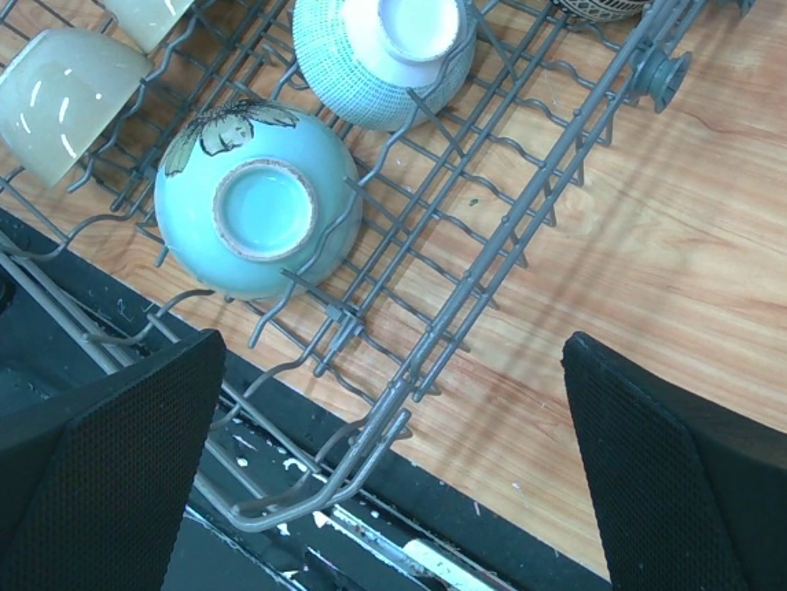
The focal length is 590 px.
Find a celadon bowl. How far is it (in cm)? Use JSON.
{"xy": [252, 193], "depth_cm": 29.9}
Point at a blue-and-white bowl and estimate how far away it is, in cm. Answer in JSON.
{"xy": [382, 25], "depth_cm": 30.3}
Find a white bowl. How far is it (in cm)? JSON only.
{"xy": [66, 84], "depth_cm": 37.0}
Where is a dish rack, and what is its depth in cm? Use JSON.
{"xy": [228, 50], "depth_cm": 44.7}
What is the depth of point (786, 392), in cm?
29.5
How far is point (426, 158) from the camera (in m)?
0.382
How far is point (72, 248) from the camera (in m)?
0.452
